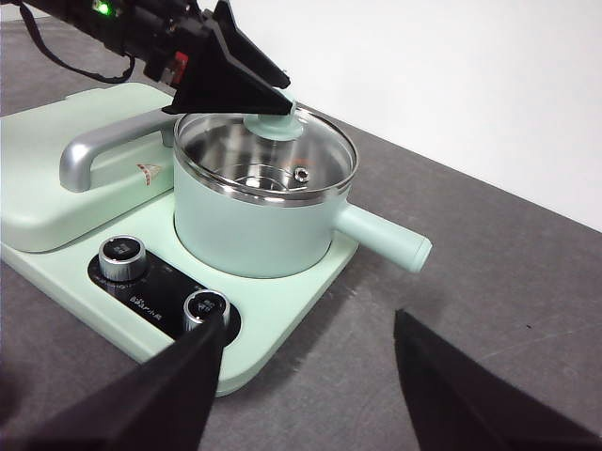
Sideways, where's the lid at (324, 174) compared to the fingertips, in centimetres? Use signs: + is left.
-1.5
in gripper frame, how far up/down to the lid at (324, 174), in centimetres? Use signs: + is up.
-2.7
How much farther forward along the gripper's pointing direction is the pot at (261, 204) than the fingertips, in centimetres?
20.0
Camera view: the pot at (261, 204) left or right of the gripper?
left
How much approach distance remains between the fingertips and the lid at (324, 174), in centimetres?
27.9
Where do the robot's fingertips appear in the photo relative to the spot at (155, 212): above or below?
below
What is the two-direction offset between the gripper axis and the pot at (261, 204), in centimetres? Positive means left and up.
3.6, -3.0
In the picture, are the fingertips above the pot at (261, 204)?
no
